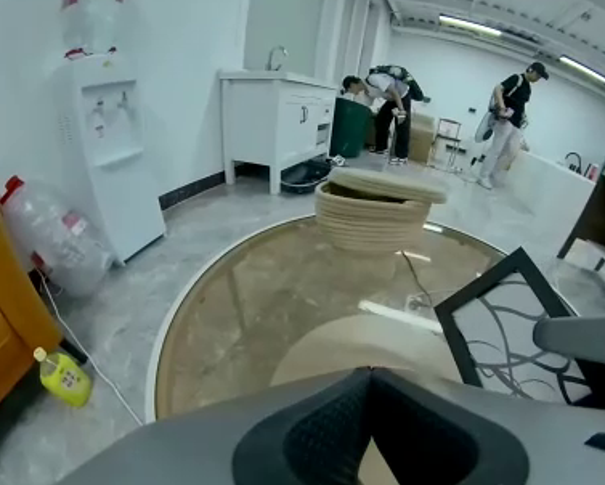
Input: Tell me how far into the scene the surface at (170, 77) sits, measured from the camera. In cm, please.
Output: It's roughly 121.9 centimeters from the lens.
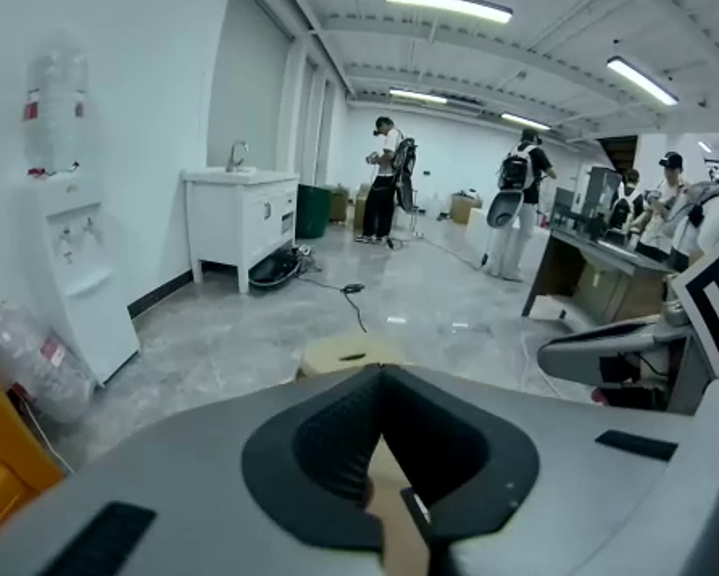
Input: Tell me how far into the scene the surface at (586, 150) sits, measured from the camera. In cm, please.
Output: It's roughly 374.5 centimeters from the lens.
